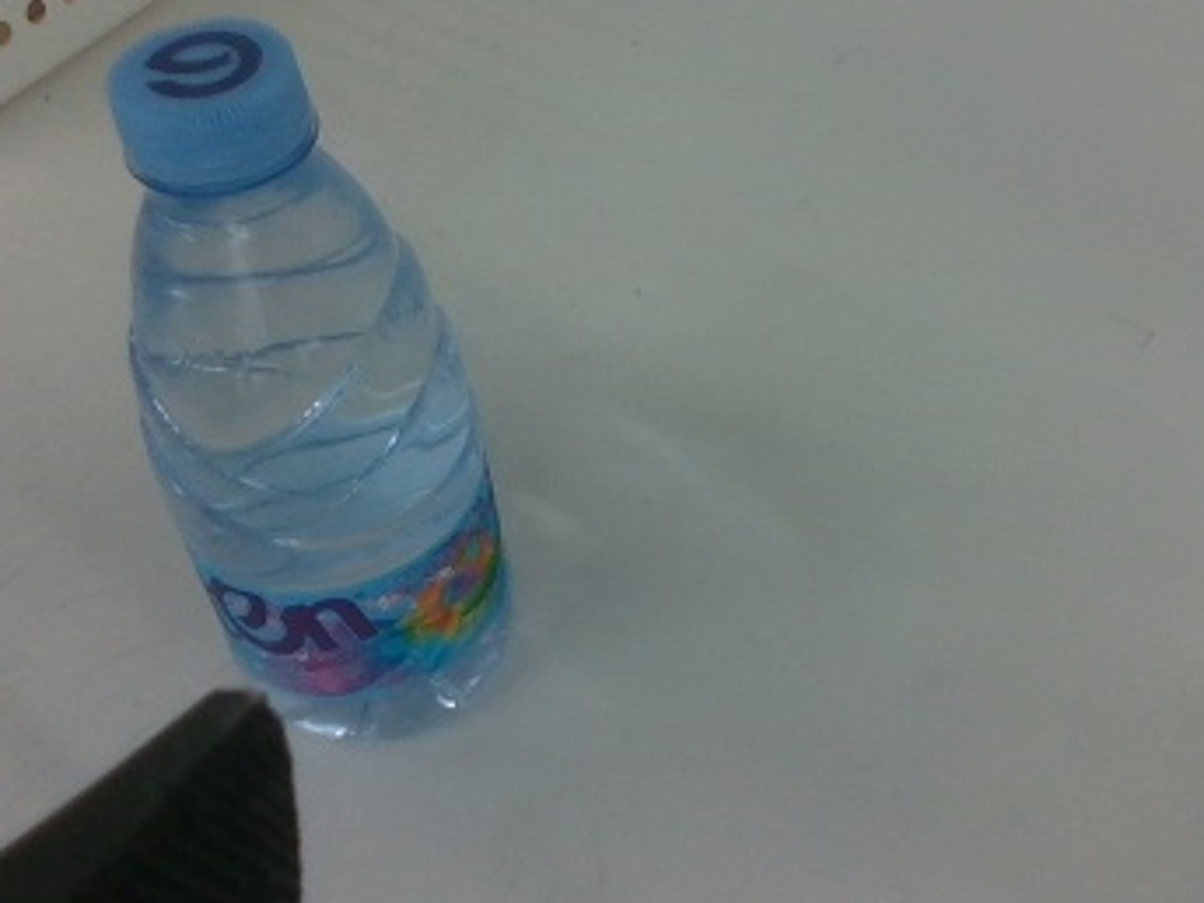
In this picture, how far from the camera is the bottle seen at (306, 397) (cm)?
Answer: Estimated at 28.8 cm.
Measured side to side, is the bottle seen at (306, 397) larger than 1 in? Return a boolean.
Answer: True
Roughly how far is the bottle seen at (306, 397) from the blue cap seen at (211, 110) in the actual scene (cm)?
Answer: Roughly 5.7 cm in a straight line.
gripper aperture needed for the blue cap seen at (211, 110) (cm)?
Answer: Maybe 3.1 cm.
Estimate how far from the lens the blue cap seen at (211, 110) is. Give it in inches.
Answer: Approximately 10.2 in.
